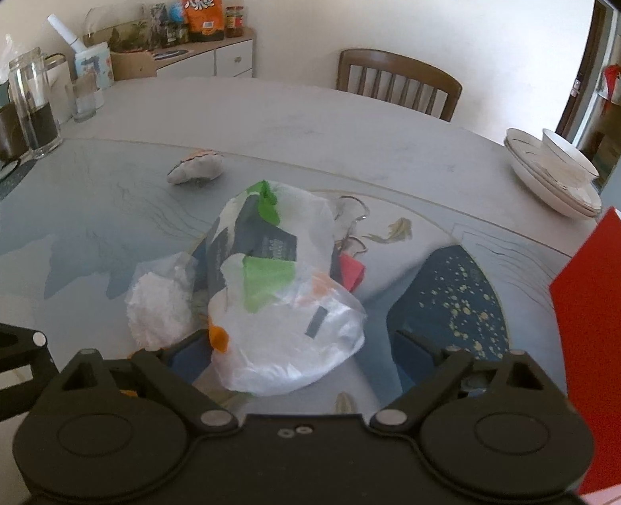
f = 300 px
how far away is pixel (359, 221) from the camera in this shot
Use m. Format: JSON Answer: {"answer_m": 0.253}
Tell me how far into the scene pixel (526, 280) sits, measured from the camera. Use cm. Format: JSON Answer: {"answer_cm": 22.9}
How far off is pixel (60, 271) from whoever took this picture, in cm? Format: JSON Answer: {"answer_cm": 18.1}
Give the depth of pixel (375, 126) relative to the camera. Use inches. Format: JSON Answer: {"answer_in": 15.7}
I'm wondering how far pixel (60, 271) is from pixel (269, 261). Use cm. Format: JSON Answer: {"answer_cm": 20.3}
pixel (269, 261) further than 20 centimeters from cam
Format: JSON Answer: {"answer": false}
